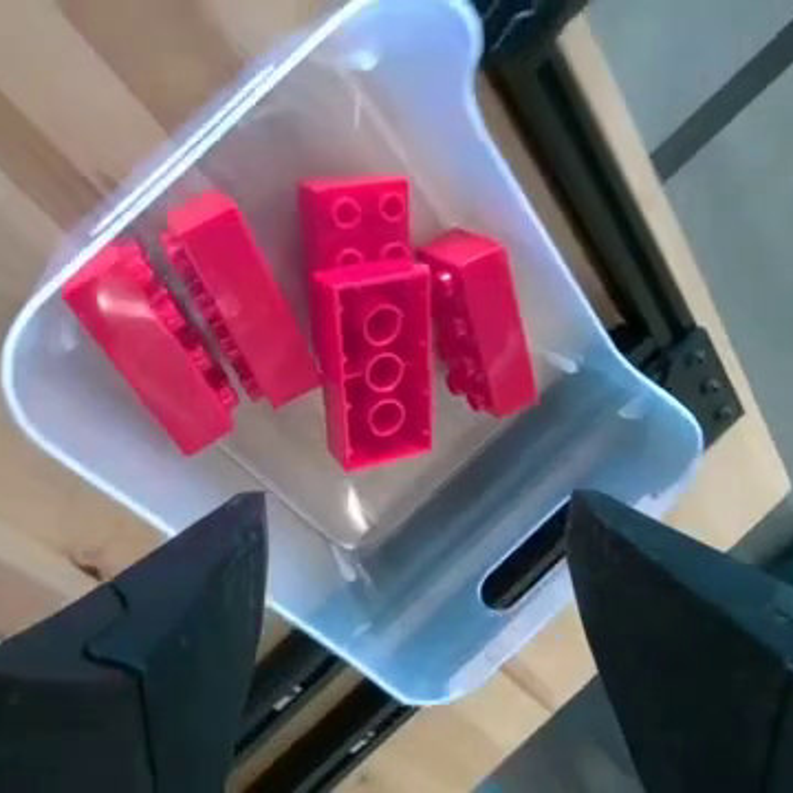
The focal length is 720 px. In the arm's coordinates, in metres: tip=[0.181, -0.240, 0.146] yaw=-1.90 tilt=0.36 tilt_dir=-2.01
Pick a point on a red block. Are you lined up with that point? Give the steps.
Red block: at (115, 296)
Where the gripper would land: (248, 309)
Offset right in the image ≈ -0.038 m
Offset up in the image ≈ 0.008 m
Image right, in the arm's axes = (cos(yaw), sin(yaw)) = (cos(-1.90), sin(-1.90)) = (-0.323, -0.946)
Image up, in the arm's axes = (-sin(yaw), cos(yaw)) = (0.946, -0.323)
Move = offset right × image right + offset up × image up = -0.038 × (-0.323, -0.946) + 0.008 × (0.946, -0.323) = (0.020, 0.033) m
New position = tip + move = (0.181, -0.240) + (0.020, 0.033) = (0.201, -0.207) m
Length of the move = √(0.020² + 0.033²) = 0.039 m
Lined up (within 0.02 m)? 0.039 ≥ 0.02, so no
